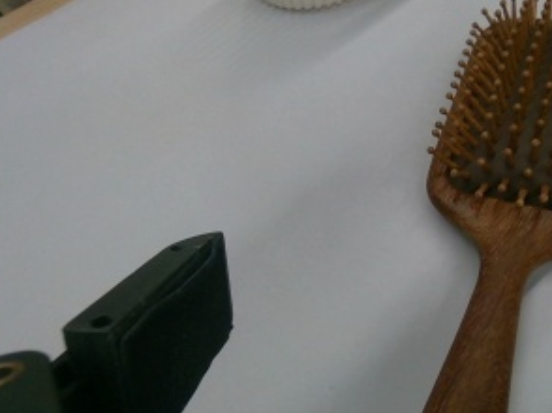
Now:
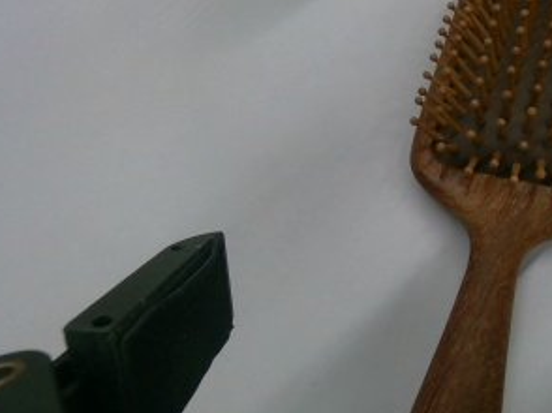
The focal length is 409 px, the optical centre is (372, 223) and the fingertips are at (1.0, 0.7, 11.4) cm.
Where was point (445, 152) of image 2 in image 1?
[458, 178]
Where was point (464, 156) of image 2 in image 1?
[475, 182]
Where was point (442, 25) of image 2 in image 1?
[457, 68]
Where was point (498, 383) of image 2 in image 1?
[504, 388]
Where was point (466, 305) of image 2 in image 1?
[475, 315]
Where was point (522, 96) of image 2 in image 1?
[528, 130]
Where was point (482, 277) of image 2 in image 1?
[490, 290]
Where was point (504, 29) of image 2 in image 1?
[512, 72]
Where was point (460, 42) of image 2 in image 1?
[473, 83]
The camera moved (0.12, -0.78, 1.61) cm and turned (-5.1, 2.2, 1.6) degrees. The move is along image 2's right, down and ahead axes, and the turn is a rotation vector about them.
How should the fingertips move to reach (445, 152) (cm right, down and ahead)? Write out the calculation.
In image 1: (458, 178)
Lens distortion: small
With the camera's turn undone = (458, 178) rotated by (5.1, -2.2, -1.6) degrees = (441, 139)
Shift in y = 139 - 152 = -13 px
Pixels from centre = 139 - 223 = -84 px
Depth = (focal length · move down - pixels from centre · move ahead) / shift = (409 · (-0.78) - (-84) · 1.61) / (-13) = (-319.02 - (-135.24)) / (-13) = -183.78 / (-13) = 14.1 cm
Right of the camera = (x - centre x) · depth / focal length = (445 - 372) · 14.1 / 409 = 2.5 cm
Down from the camera = (y - centre y) · depth / focal length = (152 - 223) · 14.1 / 409 = -2.4 cm
Offset = (right, down, depth) - fingertips = (2.5, -2.4, 14.1) - (1.0, 0.7, 11.4) = (1.5, -3.1, 2.7) cm
Would the fingertips close on that exact spot? no
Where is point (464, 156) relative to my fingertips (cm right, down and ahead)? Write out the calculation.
In image 1: (475, 182)
Lens distortion: small
With the camera's turn undone = (475, 182) rotated by (5.1, -2.2, -1.6) degrees = (458, 143)
Shift in y = 143 - 156 = -13 px
Pixels from centre = 143 - 223 = -80 px
Depth = (focal length · move down - pixels from centre · move ahead) / shift = (409 · (-0.78) - (-80) · 1.61) / (-13) = (-319.02 - (-128.8)) / (-13) = -190.22 / (-13) = 14.6 cm
Right of the camera = (x - centre x) · depth / focal length = (464 - 372) · 14.6 / 409 = 3.3 cm
Down from the camera = (y - centre y) · depth / focal length = (156 - 223) · 14.6 / 409 = -2.4 cm
Offset = (right, down, depth) - fingertips = (3.3, -2.4, 14.6) - (1.0, 0.7, 11.4) = (2.3, -3.1, 3.2) cm
Would the fingertips close on that exact spot? no
